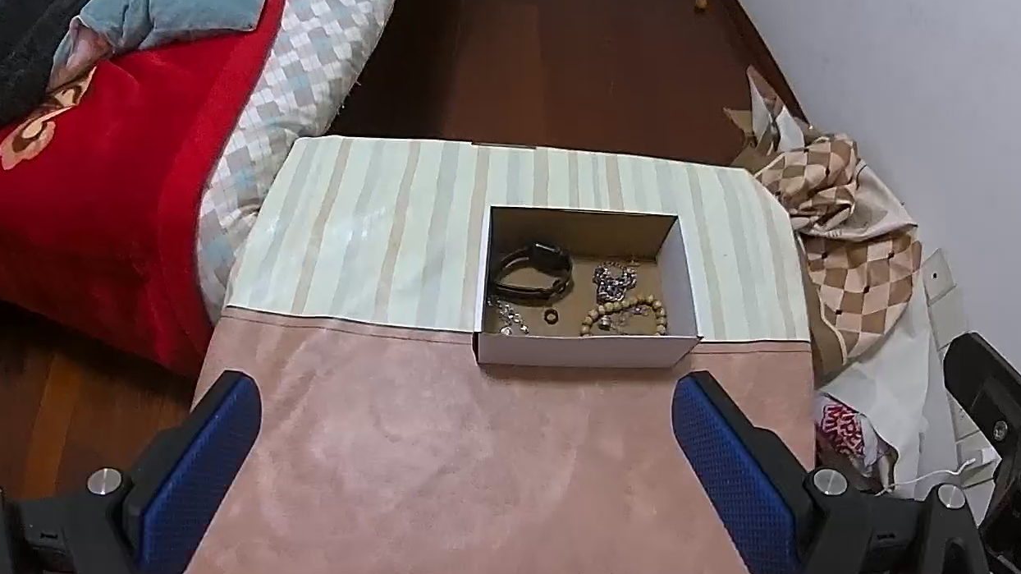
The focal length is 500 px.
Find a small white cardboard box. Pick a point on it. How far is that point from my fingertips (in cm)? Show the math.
Where the fingertips would meet: at (462, 358), depth ≈ 13.1 cm
Small white cardboard box: at (593, 238), depth ≈ 45.5 cm
Ahead = object depth - fingertip depth = 45.5 - 13.1 = 32.4 cm
Right of the fingertips ≈ 12.1 cm
Down from the fingertips ≈ -2.4 cm
Total distance = √(ahead² + right² + down²) = √(32.4² + 12.1² + (-2.4)²) = 34.7 cm
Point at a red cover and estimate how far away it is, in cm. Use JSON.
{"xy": [83, 235], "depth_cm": 48.2}
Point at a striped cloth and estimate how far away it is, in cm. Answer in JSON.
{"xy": [366, 231], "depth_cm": 50.2}
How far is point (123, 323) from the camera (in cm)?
57.8
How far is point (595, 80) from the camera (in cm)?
131.9
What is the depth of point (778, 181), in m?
0.763
